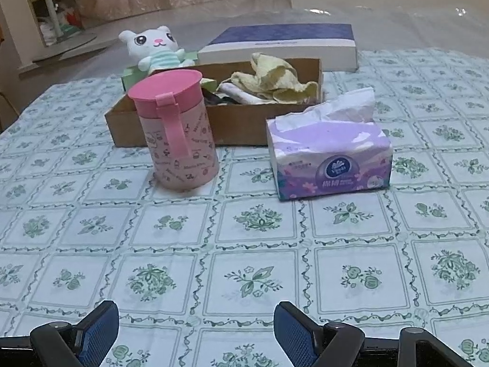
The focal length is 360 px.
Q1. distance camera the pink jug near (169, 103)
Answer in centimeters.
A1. 38.1

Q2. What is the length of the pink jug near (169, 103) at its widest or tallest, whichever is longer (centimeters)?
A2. 15.9

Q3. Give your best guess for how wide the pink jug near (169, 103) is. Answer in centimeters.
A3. 8.1

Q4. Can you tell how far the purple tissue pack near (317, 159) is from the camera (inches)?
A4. 14.1

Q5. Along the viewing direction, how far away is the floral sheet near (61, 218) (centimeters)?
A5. 46.5

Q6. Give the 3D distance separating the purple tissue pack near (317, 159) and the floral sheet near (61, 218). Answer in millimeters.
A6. 338

